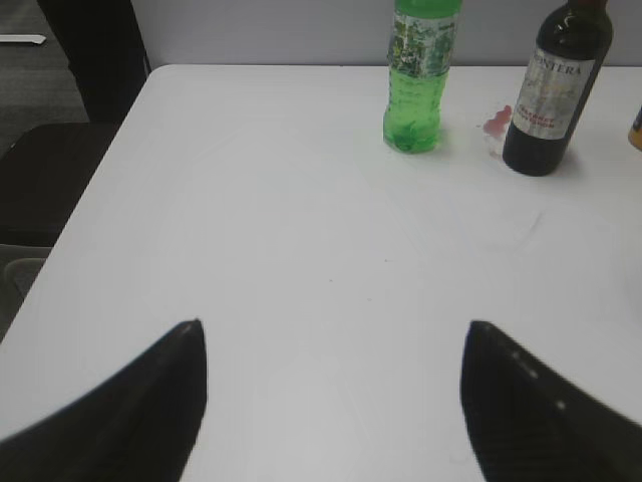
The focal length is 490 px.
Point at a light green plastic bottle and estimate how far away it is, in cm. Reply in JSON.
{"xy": [420, 75], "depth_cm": 45.5}
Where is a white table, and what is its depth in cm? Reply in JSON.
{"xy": [301, 262], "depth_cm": 43.1}
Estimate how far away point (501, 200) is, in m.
0.474
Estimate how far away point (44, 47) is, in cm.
216.1
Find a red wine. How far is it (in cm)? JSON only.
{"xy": [556, 89], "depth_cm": 42.5}
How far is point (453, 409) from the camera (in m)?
0.339
